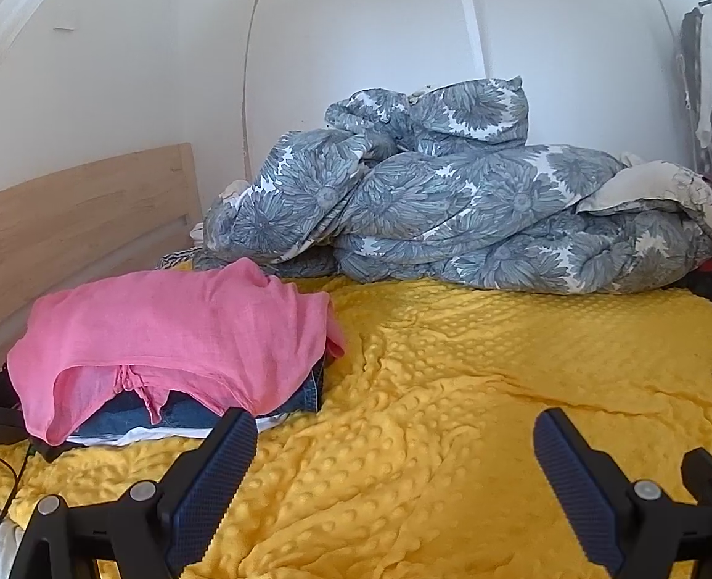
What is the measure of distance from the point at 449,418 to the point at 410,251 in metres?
0.351

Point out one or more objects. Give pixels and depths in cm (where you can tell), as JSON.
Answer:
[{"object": "yellow blanket", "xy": [442, 410], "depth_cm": 39.6}, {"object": "crumpled grey floral duvet", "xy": [460, 200], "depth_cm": 58.7}, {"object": "pink garment", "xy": [177, 329], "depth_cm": 36.0}, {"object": "wooden headboard", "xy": [72, 218]}]

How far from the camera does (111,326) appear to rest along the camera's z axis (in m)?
0.362

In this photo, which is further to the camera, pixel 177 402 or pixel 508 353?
pixel 508 353

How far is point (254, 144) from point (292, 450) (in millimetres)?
1308

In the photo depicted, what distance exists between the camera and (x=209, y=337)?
1.178 ft

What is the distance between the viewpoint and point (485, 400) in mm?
403

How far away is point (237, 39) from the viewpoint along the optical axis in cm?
121.5

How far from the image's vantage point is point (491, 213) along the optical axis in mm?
587

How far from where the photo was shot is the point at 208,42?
1238 mm

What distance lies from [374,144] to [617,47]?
1241 mm

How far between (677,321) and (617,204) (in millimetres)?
263

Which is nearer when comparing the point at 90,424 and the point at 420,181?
the point at 90,424

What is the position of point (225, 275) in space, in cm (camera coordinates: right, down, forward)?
(-17.0, -1.9, 46.8)

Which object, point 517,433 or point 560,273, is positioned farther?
point 560,273

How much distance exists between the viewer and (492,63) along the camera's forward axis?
1.156 metres

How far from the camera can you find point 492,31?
1096 millimetres

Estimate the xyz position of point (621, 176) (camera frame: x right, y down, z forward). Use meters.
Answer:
(0.556, -0.250, 0.630)
